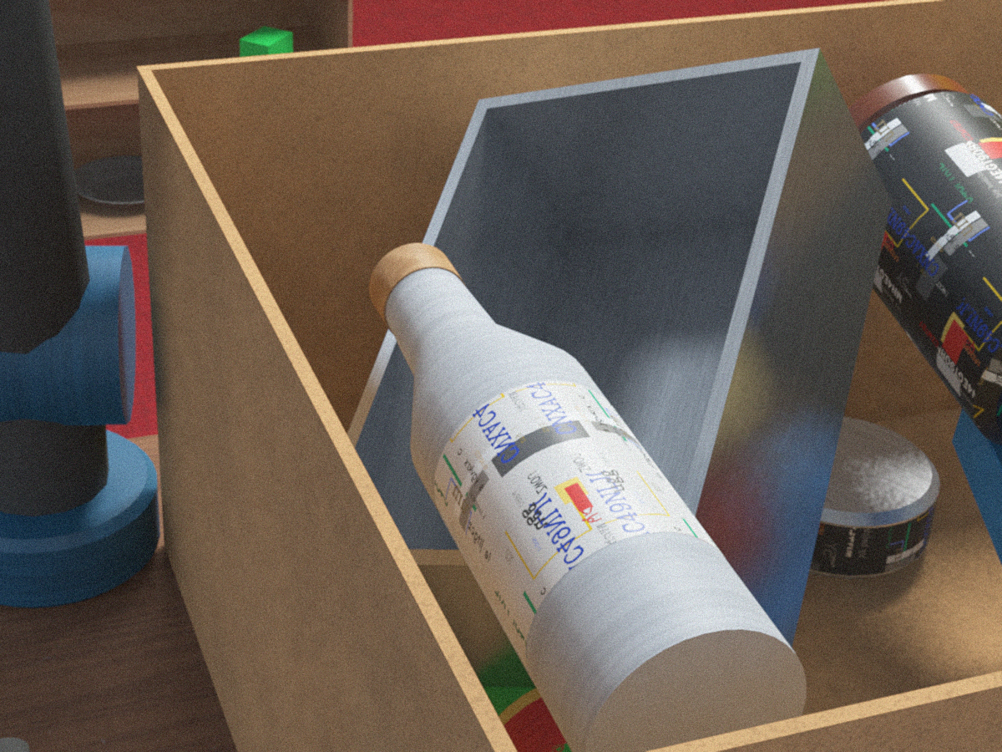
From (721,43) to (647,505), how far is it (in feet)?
1.105

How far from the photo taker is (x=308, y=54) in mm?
704

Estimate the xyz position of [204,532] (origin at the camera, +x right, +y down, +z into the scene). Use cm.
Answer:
(-11.1, 5.9, 69.0)

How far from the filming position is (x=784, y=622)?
0.582 meters

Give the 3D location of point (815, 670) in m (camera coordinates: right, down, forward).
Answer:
(0.127, 0.119, 0.743)

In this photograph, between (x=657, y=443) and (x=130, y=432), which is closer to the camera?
(x=657, y=443)

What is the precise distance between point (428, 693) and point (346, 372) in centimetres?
37.2

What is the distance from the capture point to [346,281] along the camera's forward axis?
76.0 cm

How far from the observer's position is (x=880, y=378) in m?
0.894

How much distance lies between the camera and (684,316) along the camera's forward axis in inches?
27.31

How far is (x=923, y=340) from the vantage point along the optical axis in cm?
70.1

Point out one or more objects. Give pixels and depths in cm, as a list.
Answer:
- jar (943, 231): 69.2 cm

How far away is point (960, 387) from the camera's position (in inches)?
26.87

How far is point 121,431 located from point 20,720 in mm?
1320

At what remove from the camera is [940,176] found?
27.71 inches

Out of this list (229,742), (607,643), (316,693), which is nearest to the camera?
(607,643)

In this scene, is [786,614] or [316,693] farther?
[786,614]

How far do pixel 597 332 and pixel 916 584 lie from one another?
0.648ft
